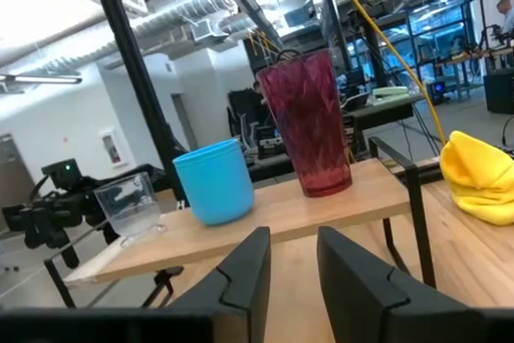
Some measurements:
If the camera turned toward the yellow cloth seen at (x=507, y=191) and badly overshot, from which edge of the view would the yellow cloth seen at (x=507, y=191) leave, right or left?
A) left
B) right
A
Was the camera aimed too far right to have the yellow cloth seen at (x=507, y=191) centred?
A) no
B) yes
A
